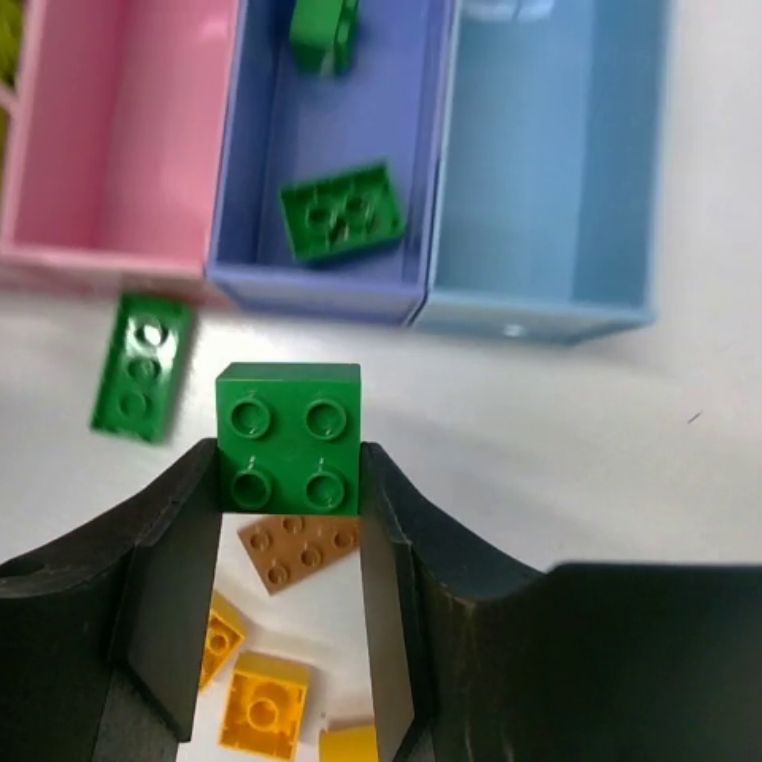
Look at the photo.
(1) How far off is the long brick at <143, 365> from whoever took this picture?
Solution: 27.3 cm.
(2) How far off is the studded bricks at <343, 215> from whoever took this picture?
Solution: 25.4 cm.
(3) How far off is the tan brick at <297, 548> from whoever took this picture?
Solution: 26.3 cm.
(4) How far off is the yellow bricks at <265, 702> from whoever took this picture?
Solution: 25.2 cm.
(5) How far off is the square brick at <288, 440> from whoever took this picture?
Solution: 13.5 cm.
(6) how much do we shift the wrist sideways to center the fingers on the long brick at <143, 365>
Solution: 7.0 cm to the left.
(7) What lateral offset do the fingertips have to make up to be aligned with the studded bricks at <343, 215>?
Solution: 1.7 cm to the right.
